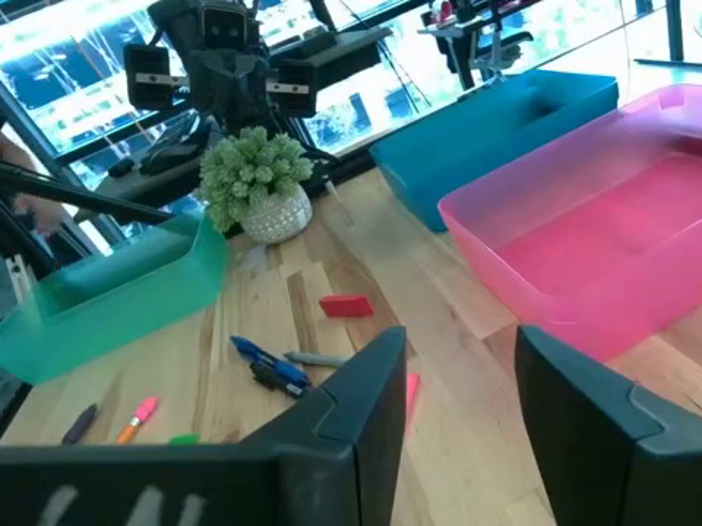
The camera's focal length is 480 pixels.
- To close the horizontal gap between the red eraser near (340, 306) and the gripper by moving only the gripper, should it be shifted left or right? Format: JSON
- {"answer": "left"}
- From the camera's view, which way should the pink eraser near (144, 411) not be slid if it is meant to get closer to the red eraser near (340, 306) sideways: left or right? Format: JSON
- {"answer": "left"}
